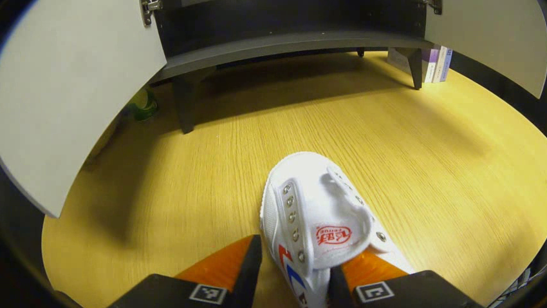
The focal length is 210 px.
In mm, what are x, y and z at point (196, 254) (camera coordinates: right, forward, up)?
(-76, 169, -111)

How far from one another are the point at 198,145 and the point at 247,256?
0.216 m

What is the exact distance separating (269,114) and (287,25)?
25.0 centimetres

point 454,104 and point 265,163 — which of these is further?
point 454,104

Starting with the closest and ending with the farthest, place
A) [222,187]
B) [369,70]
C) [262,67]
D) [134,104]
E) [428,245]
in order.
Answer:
[428,245] → [222,187] → [134,104] → [369,70] → [262,67]

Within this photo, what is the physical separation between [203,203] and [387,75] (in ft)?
1.573

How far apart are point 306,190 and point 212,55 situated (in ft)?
0.698

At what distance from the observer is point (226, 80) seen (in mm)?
457

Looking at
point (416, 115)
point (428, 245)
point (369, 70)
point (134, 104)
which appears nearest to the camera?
point (428, 245)

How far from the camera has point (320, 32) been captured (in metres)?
0.278

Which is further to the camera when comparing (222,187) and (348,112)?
(348,112)

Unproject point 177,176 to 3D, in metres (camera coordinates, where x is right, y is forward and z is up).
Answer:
(-0.125, 0.248, -0.035)

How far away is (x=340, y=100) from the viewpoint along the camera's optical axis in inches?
13.36

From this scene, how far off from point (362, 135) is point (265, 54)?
0.182 m

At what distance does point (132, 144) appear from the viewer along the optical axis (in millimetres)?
314

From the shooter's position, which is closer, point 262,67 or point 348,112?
point 348,112

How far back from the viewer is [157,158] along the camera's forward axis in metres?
0.278

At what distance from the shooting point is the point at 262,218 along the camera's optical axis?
0.549 ft

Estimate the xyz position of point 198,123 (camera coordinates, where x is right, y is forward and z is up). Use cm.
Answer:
(-13.0, 33.4, 5.8)

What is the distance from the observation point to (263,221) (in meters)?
0.166

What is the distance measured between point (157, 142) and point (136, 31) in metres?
0.213

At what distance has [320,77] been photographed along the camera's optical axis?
41.7 cm

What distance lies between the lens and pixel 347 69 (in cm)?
43.9
